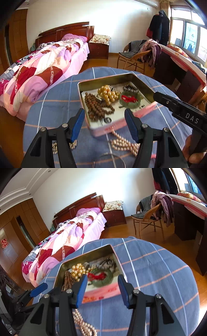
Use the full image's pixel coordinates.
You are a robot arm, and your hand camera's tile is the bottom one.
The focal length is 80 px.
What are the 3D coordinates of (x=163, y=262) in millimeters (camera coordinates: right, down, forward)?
(168, 17, 164)

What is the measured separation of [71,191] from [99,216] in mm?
1460

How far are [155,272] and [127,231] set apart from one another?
158.6 centimetres

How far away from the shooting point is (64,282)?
23.3 centimetres

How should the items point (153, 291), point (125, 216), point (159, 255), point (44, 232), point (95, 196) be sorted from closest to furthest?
point (153, 291)
point (159, 255)
point (95, 196)
point (125, 216)
point (44, 232)

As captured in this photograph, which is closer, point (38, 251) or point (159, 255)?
point (159, 255)

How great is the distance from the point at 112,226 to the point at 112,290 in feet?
6.852

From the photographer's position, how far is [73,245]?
0.729 metres

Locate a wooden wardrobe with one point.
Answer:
(16, 230)

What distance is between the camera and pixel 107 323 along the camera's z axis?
0.401 ft

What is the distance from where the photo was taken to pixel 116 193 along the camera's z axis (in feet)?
5.428

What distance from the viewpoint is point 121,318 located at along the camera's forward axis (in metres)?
0.122

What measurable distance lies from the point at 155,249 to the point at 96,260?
0.204 meters

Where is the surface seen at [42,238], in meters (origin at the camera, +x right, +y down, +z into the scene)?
(-2.463, -0.750, 2.593)

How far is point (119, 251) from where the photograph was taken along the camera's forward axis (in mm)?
271

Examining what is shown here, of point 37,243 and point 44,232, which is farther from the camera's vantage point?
point 44,232

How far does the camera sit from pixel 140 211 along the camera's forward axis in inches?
43.12

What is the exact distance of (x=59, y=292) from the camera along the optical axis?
0.130m
